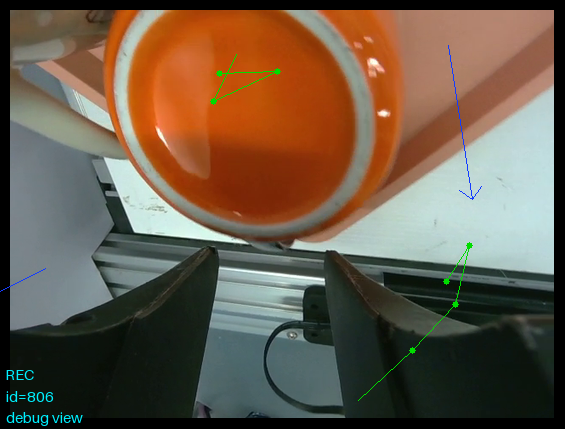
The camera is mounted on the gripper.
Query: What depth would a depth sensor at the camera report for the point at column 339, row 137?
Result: 0.083 metres
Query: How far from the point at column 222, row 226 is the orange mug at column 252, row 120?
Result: 0.036 metres
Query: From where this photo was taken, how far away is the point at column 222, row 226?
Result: 0.106 metres
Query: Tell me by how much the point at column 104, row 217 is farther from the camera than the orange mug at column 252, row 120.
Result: 0.221 metres
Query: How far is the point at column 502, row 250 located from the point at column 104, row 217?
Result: 0.322 metres
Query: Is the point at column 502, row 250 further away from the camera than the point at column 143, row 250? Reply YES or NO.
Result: NO
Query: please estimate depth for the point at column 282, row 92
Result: 0.080 metres
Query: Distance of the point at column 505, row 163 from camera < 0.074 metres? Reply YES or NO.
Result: NO
